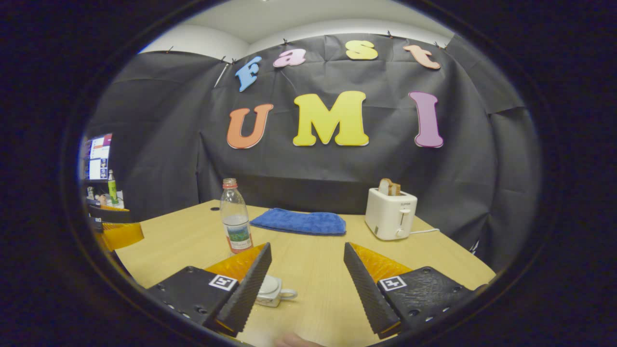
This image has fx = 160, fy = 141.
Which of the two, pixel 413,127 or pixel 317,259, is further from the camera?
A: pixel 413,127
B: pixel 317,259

A

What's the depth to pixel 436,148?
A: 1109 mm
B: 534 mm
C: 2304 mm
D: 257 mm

B

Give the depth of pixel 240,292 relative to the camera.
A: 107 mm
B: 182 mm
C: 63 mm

C

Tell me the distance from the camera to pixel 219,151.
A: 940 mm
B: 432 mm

A

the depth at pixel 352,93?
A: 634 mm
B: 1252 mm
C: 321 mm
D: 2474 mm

A

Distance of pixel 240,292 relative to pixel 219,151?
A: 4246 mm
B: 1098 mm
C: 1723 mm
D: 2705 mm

B

